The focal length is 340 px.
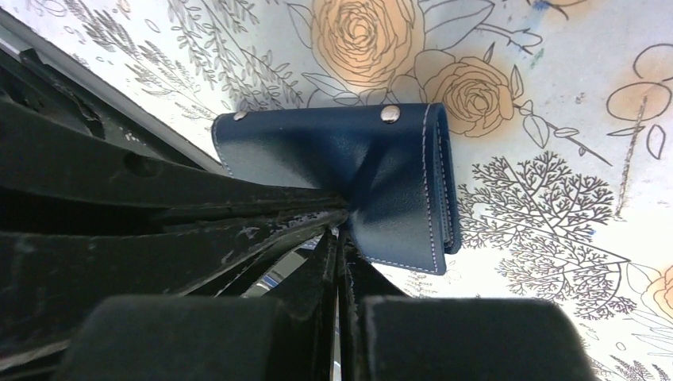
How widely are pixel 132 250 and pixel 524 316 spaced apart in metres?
0.079

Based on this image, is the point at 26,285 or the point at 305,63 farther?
the point at 305,63

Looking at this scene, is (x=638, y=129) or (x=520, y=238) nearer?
(x=638, y=129)

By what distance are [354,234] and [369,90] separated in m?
0.064

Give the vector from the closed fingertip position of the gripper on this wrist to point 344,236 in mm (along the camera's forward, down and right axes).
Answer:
(-14, -2, 2)

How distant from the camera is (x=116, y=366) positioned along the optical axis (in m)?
0.030

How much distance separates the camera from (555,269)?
135mm

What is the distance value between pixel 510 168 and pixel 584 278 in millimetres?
56

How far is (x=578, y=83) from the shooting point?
93mm

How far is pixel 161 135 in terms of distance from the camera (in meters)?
0.218

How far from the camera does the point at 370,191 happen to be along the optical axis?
0.443 feet

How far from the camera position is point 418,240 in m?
0.139

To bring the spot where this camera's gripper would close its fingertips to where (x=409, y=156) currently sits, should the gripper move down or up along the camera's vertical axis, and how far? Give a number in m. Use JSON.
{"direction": "up", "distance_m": 0.031}

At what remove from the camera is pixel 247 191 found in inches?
4.41

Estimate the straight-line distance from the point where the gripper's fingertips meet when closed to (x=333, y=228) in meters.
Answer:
0.006

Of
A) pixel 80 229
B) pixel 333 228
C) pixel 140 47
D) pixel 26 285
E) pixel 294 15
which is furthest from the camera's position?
pixel 140 47

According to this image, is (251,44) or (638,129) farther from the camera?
(251,44)

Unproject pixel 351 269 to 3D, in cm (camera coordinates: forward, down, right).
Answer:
(9.8, 2.1, 0.3)

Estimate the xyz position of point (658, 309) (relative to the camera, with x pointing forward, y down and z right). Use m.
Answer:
(0.124, 0.042, 0.116)

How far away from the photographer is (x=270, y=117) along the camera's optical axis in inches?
5.60

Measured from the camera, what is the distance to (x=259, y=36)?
13.3cm

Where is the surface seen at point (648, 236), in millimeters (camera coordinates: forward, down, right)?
(109, 14, 100)

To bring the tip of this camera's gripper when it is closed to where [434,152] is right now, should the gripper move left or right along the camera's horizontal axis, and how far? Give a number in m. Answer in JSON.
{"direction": "right", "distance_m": 0.032}

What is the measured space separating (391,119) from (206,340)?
9.6 cm

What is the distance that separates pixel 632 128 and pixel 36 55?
0.327m

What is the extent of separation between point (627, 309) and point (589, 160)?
7.0 centimetres

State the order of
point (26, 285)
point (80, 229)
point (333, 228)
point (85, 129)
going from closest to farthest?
1. point (26, 285)
2. point (80, 229)
3. point (333, 228)
4. point (85, 129)
